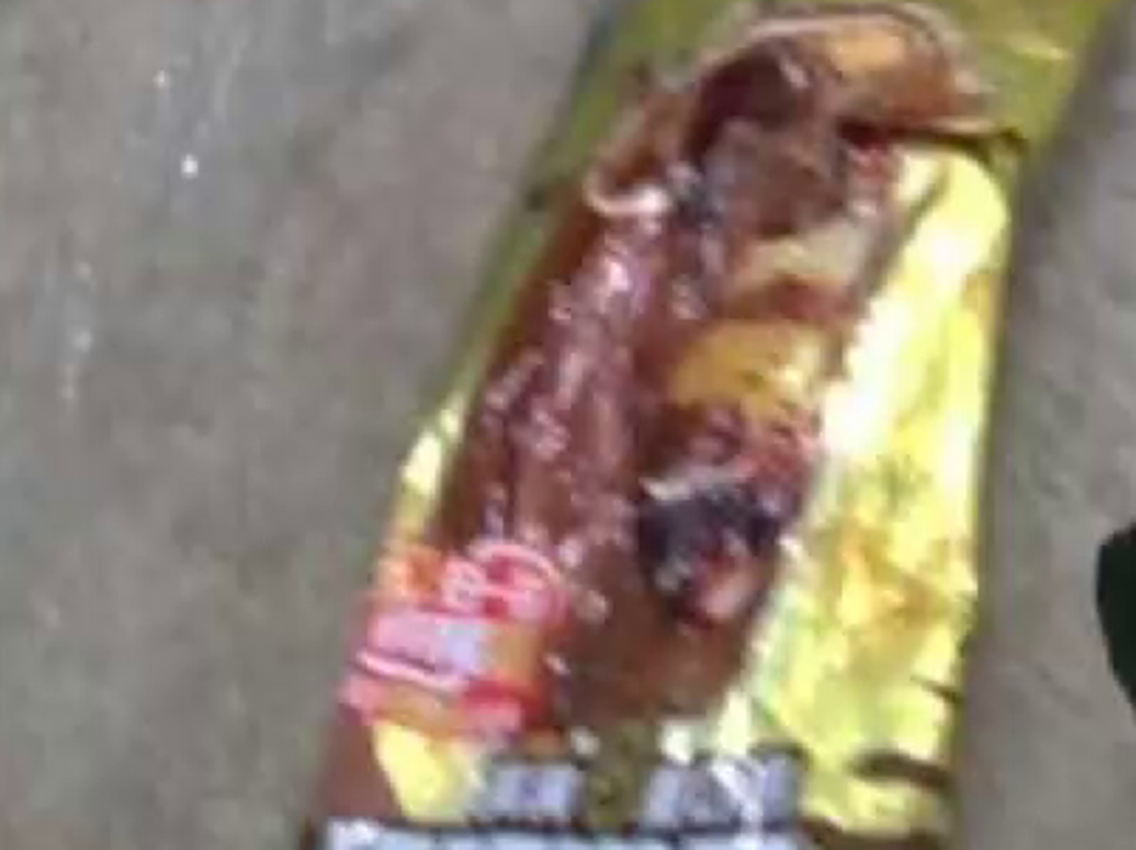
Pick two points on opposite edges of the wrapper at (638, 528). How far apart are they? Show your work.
True size ~ 7.2 cm
Opposite edges: (400, 480), (979, 597)
Size in pixels = sqrt((979 - 400)**2 + (597 - 480)**2) = 591 px
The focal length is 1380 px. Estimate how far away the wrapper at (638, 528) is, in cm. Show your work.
Distance from the camera = focal length * true size / size in pixels = 1380 * 7.2 / 591 = 16.8 cm
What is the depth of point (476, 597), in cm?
17.1
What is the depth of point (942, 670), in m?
0.15
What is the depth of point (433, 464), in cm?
18.0
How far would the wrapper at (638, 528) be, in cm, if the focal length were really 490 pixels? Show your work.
Distance from the camera = focal length * true size / size in pixels = 490 * 7.2 / 591 = 6.0 cm
